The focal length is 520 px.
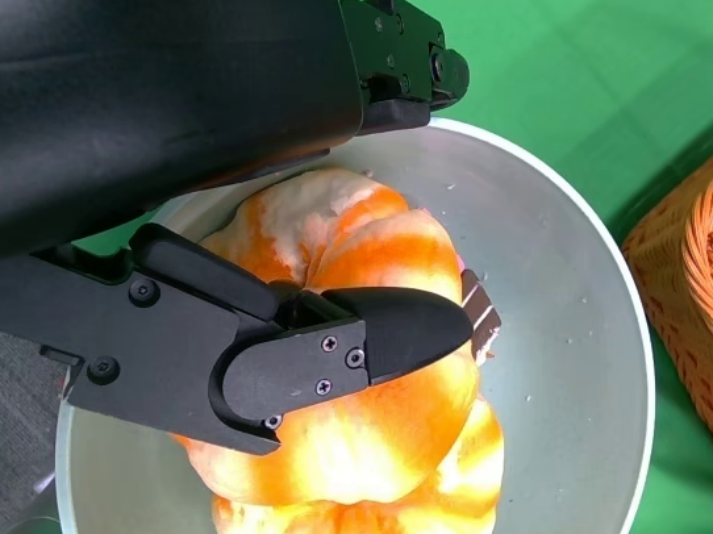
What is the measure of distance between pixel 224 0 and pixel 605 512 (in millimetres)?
237

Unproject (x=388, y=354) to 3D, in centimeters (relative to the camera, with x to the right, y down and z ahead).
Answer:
(0.8, 2.1, 12.1)

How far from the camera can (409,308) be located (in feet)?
0.414

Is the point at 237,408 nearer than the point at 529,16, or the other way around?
the point at 237,408

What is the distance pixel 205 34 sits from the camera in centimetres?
7.5

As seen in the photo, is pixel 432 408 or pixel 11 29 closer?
pixel 11 29

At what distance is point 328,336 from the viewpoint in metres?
0.111

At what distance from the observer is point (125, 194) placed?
72 millimetres

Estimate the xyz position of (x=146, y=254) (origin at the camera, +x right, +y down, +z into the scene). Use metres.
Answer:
(-0.039, -0.002, 0.097)

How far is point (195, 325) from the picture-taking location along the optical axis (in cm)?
9.9

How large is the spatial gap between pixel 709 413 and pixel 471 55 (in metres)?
0.263

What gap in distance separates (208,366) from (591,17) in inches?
11.90

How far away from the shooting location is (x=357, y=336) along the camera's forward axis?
4.55 inches

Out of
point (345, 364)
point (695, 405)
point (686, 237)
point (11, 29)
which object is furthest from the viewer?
point (695, 405)

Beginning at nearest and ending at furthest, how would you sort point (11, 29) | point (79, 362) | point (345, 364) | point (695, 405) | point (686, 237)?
point (11, 29) → point (79, 362) → point (345, 364) → point (686, 237) → point (695, 405)

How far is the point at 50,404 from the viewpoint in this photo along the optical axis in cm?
83.3

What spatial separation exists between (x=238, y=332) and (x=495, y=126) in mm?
218

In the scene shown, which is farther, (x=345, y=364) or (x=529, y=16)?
(x=529, y=16)

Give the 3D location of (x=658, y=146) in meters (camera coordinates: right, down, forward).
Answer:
(0.187, -0.074, 0.309)

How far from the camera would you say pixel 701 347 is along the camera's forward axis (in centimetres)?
26.5

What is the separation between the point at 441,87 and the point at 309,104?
7.6cm

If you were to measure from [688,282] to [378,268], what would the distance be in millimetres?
144

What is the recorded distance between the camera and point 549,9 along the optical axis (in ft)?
0.937
